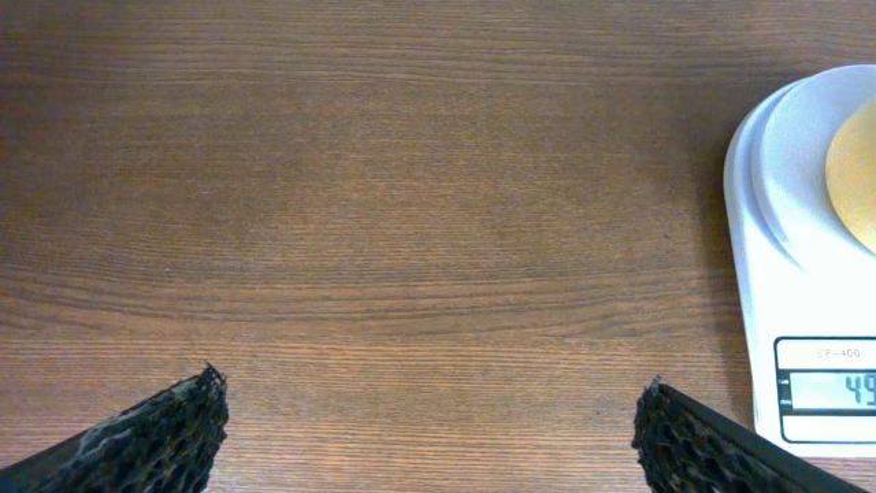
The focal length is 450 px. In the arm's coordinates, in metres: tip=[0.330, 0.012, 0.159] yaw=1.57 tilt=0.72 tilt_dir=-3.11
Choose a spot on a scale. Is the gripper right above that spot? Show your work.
Scale: at (804, 260)
Where the gripper would land: (446, 381)
Offset right in the picture ~ 0.197 m
Offset up in the picture ~ 0.065 m
Picture right, in the arm's axes = (cos(yaw), sin(yaw)) = (cos(1.57), sin(1.57)) = (0.001, 1.000)
Picture up, in the arm's axes = (-sin(yaw), cos(yaw)) = (-1.000, 0.001)
Move = offset right * picture right + offset up * picture up = 0.197 * (0.001, 1.000) + 0.065 * (-1.000, 0.001) = (-0.065, 0.197) m
Target = tip + move = (0.330, 0.012) + (-0.065, 0.197) = (0.265, 0.209) m
Distance to move = sqrt((-0.065)**2 + 0.197**2) = 0.207 m
Lined up (within 0.02 m)? 0.207 >= 0.02, so no
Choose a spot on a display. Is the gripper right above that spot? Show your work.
Display: at (823, 390)
Where the gripper would land: (446, 381)
Offset right in the picture ~ 0.203 m
Offset up in the picture ~ -0.003 m
Picture right, in the arm's axes = (cos(yaw), sin(yaw)) = (cos(1.57), sin(1.57)) = (0.001, 1.000)
Picture up, in the arm's axes = (-sin(yaw), cos(yaw)) = (-1.000, 0.001)
Move = offset right * picture right + offset up * picture up = 0.203 * (0.001, 1.000) + (-0.003) * (-1.000, 0.001) = (0.003, 0.203) m
Target = tip + move = (0.330, 0.012) + (0.003, 0.203) = (0.333, 0.215) m
Distance to move = sqrt(0.003**2 + 0.203**2) = 0.203 m
Lined up (within 0.02 m)? 0.203 >= 0.02, so no
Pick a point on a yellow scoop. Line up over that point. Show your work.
Yellow scoop: at (850, 170)
Where the gripper would land: (446, 381)
Offset right in the picture ~ 0.202 m
Offset up in the picture ~ 0.103 m
Picture right, in the arm's axes = (cos(yaw), sin(yaw)) = (cos(1.57), sin(1.57)) = (0.001, 1.000)
Picture up, in the arm's axes = (-sin(yaw), cos(yaw)) = (-1.000, 0.001)
Move = offset right * picture right + offset up * picture up = 0.202 * (0.001, 1.000) + 0.103 * (-1.000, 0.001) = (-0.103, 0.202) m
Target = tip + move = (0.330, 0.012) + (-0.103, 0.202) = (0.227, 0.214) m
Distance to move = sqrt((-0.103)**2 + 0.202**2) = 0.227 m
Lined up already (within 0.02 m)? 0.227 >= 0.02, so no
